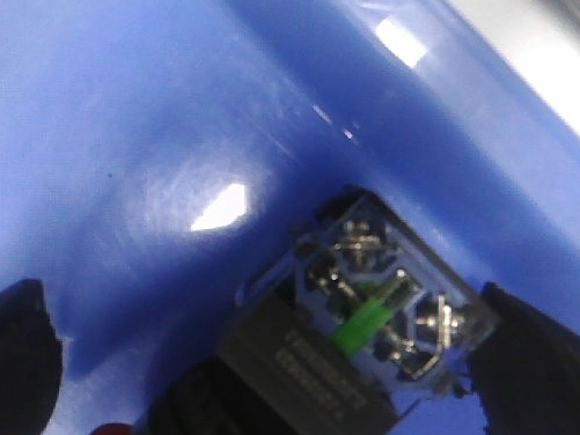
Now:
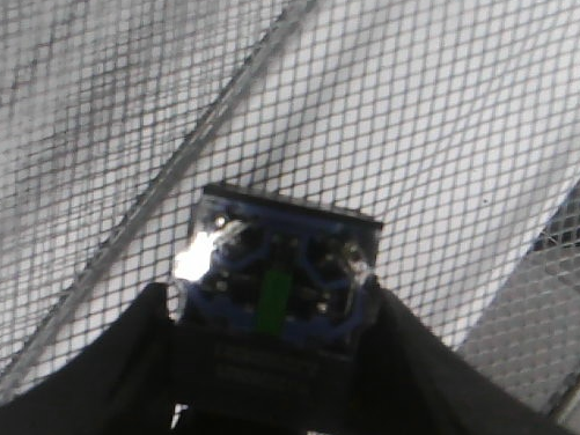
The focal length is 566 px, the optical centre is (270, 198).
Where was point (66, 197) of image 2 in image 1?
out of view
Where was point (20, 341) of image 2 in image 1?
out of view
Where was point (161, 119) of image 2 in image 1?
out of view
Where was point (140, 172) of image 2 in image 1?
out of view
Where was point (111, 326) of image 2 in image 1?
on the gripper
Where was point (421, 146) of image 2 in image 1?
out of view
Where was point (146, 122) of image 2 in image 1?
out of view
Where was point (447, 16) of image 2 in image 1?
out of view
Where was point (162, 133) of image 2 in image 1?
out of view
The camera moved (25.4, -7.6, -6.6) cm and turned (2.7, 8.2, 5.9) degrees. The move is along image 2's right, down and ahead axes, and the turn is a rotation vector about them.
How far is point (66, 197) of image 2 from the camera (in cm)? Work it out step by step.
Same point in image 1: out of view, so can't triangulate
Estimated depth ≈ 21.3 cm
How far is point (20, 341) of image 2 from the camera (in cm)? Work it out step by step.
Same point in image 1: out of view, so can't triangulate
Estimated depth ≈ 21.4 cm
